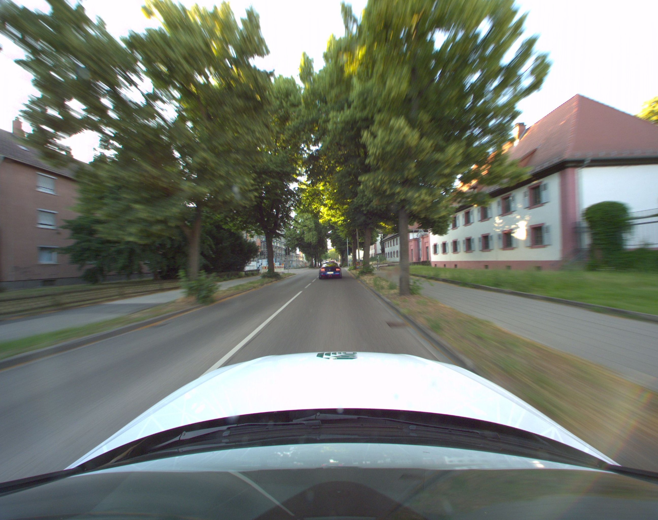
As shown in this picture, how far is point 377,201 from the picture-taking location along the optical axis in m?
9.15

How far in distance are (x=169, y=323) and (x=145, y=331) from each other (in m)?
0.74

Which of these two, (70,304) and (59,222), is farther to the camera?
(59,222)

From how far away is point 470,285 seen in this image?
1080cm

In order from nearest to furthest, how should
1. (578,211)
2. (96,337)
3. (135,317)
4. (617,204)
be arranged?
(96,337) < (135,317) < (617,204) < (578,211)

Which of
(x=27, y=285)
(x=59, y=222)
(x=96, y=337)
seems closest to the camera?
(x=96, y=337)

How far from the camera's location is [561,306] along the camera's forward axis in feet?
20.7

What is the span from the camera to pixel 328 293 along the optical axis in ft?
39.3

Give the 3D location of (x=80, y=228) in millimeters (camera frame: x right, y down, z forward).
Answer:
(-17564, -2057, 17094)

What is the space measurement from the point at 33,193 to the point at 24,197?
30.8 inches

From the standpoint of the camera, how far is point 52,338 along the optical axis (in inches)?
215

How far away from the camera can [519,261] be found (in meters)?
20.0

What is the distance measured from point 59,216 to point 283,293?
21810 millimetres

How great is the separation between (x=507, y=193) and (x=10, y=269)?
3802cm

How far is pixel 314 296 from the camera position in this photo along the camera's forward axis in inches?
427

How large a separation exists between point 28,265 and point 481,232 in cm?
3811

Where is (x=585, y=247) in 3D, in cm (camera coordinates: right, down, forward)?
(1595, -67, 1560)

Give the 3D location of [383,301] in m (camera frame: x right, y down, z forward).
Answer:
(1.82, 1.54, 8.87)

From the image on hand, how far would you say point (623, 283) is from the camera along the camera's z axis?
8.74 m

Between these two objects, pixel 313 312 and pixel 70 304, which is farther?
pixel 70 304

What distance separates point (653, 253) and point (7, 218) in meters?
37.7

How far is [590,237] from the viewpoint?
1420 cm
